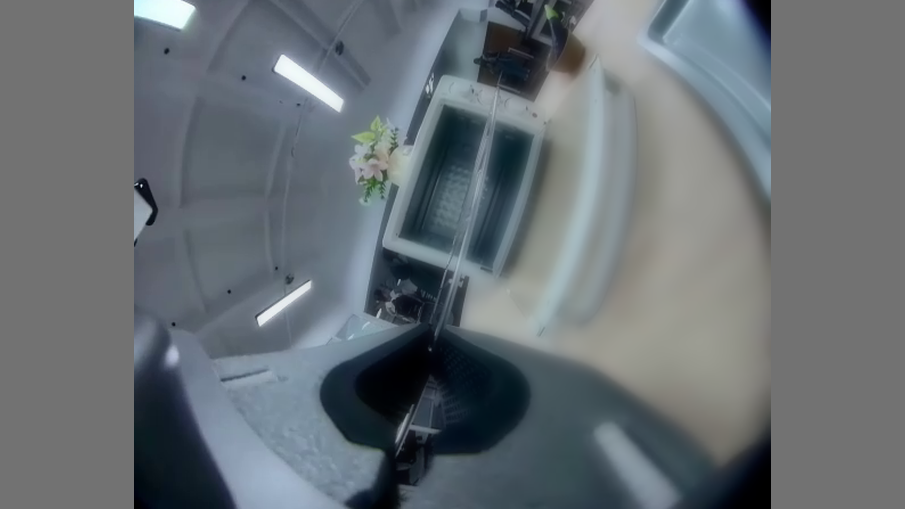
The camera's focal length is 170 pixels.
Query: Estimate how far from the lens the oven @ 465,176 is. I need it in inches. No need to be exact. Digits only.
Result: 14
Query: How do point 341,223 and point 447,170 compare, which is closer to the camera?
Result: point 447,170
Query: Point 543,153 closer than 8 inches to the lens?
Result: No
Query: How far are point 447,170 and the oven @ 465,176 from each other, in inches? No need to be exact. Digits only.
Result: 2
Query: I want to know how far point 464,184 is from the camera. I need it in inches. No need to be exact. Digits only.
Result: 15
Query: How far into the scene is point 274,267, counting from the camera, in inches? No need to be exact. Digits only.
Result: 84
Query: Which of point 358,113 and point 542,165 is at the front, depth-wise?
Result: point 542,165
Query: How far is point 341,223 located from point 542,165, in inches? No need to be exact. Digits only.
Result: 154
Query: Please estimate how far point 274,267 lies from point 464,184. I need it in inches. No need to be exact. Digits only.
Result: 143
